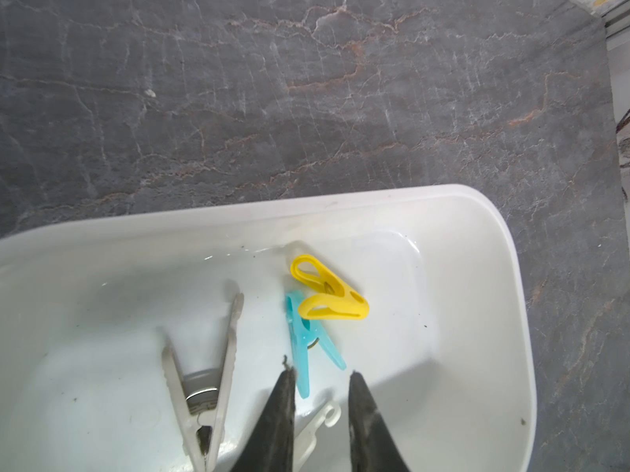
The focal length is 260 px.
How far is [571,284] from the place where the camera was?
301 millimetres

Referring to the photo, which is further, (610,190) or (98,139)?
(610,190)

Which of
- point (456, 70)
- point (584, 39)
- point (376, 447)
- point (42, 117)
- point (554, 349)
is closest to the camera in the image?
point (376, 447)

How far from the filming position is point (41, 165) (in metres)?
0.118

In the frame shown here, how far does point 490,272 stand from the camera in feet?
0.519

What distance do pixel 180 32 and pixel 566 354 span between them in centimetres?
44.4

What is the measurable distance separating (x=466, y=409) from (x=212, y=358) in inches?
6.55

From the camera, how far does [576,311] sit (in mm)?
303

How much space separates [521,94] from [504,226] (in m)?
0.225

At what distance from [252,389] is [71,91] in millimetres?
164

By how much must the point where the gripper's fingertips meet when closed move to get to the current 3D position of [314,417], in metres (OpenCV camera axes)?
(-0.002, 0.053, 0.065)

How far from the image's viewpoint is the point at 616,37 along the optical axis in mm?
421

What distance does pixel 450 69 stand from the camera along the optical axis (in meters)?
0.234

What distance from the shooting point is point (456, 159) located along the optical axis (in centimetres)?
23.1

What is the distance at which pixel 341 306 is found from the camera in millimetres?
150

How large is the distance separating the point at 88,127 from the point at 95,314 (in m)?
0.081

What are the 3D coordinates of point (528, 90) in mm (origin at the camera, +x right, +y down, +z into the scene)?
(236, -151, 285)

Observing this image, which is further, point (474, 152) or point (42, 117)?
point (474, 152)

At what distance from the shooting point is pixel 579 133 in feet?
1.087

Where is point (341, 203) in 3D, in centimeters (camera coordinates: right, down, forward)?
(1.0, -1.2, 10.3)

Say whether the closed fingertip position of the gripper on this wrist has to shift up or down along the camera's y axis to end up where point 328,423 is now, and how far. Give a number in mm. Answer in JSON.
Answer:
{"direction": "down", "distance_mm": 59}

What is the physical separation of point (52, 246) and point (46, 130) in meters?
0.086

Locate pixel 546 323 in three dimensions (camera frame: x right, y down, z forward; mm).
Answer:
(247, 87, 276)

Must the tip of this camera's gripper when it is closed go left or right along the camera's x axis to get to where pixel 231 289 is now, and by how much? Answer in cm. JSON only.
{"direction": "left", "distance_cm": 4.7}

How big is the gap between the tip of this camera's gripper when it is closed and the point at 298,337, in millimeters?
54

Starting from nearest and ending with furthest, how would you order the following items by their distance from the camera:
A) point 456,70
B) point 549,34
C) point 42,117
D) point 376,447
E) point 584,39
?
point 376,447, point 42,117, point 456,70, point 549,34, point 584,39
